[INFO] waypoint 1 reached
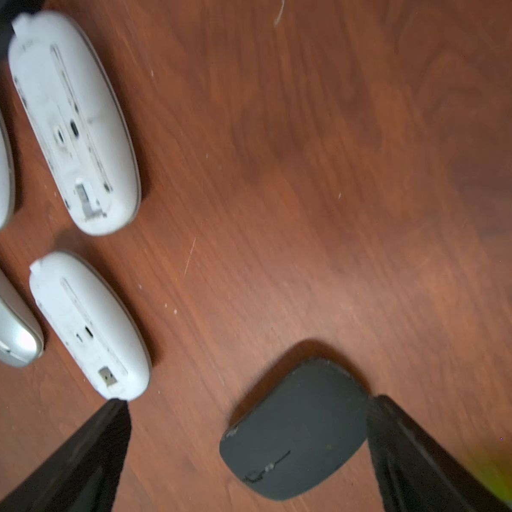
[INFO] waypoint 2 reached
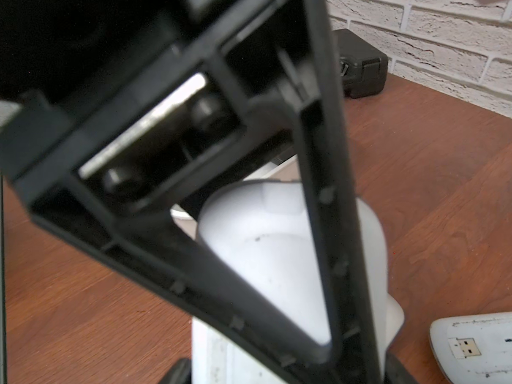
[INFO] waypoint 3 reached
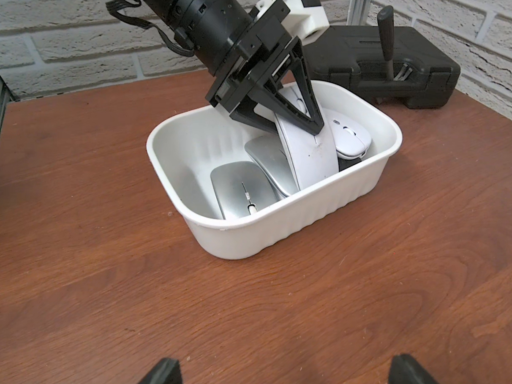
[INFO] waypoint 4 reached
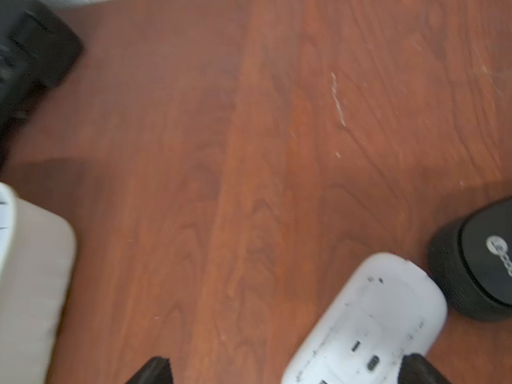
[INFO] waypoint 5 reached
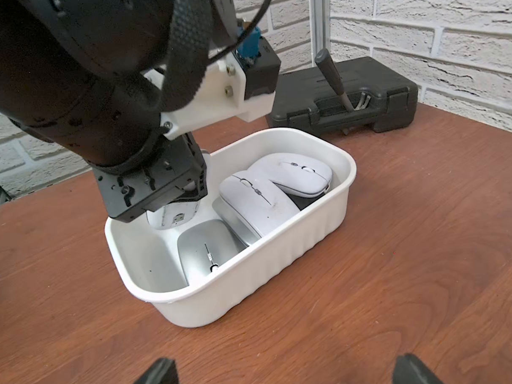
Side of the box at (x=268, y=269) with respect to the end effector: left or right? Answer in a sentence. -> To center on the box at (x=268, y=269), the arm must translate left.
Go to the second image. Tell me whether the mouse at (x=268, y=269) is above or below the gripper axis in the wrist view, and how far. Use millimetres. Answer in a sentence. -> In the gripper's own frame, the mouse at (x=268, y=269)'s up/down displacement from the approach line is 46 millimeters up.
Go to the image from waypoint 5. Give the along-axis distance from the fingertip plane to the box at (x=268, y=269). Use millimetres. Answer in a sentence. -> The forward offset of the box at (x=268, y=269) from the gripper's fingertips along the gripper's axis is 149 millimeters.
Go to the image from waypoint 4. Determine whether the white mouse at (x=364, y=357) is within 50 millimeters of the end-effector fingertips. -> no
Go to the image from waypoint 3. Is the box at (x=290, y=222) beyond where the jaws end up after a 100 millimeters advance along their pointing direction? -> yes
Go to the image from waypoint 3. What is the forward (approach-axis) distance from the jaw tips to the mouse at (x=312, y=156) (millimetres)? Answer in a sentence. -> The forward distance from the fingertips along the tool axis to the mouse at (x=312, y=156) is 218 millimeters.
